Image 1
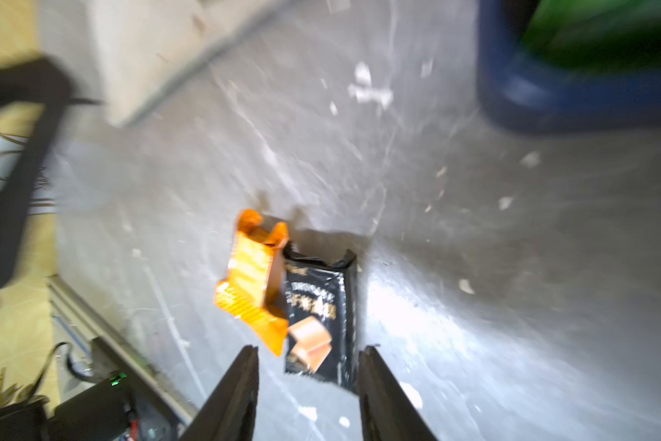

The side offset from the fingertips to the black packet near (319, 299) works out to 0.4 inches to the right.
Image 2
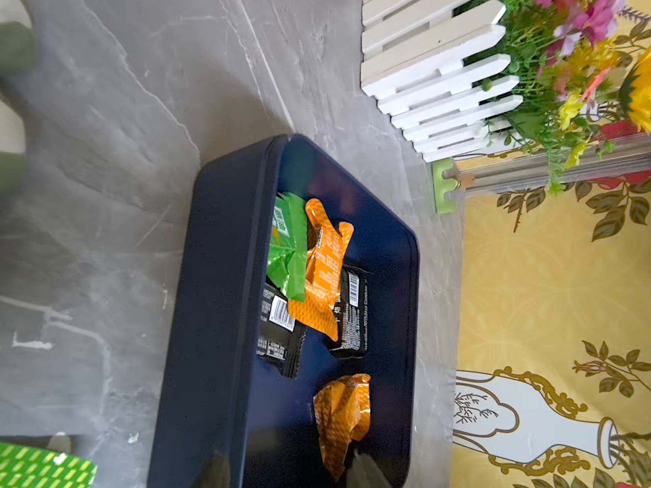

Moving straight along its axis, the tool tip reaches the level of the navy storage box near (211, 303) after 2.9 inches.
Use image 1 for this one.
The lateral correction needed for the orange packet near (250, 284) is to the left.
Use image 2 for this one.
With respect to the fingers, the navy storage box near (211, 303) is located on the left.
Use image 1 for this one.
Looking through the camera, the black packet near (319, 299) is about 5.7 inches away.
